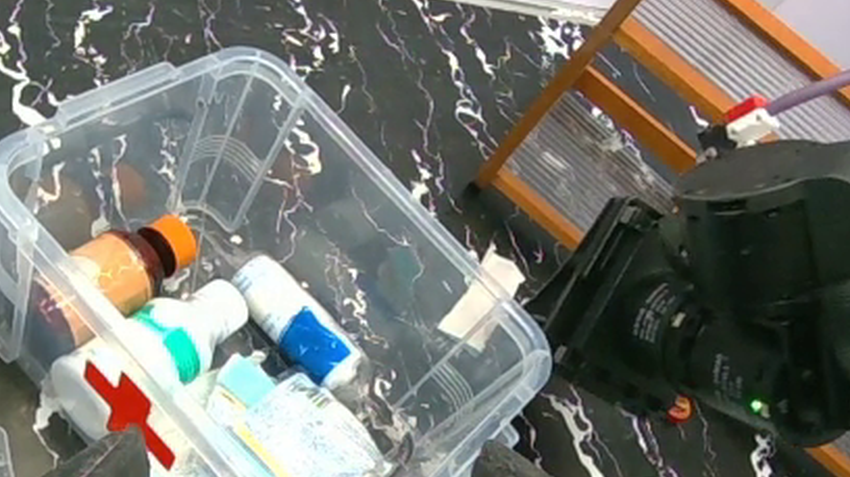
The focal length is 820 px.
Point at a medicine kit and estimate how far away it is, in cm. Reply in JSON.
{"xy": [215, 280], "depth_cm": 43.2}
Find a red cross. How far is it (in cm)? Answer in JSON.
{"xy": [128, 400], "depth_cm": 33.6}
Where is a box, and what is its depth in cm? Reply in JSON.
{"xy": [219, 140], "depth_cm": 42.9}
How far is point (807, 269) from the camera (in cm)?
30.3
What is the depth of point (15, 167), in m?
0.32
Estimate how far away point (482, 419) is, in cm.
35.5
